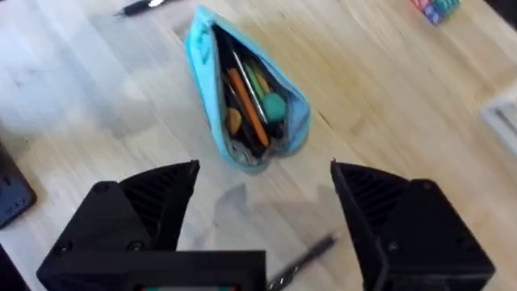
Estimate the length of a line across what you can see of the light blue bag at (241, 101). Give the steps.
True span ≈ 21.8 cm
Edges: (186, 41), (289, 154)
Span in the image = √((289 − 186)² + (154 − 41)²) = 153 px
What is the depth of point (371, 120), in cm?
42.4
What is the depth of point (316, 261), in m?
0.39
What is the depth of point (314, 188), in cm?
40.8
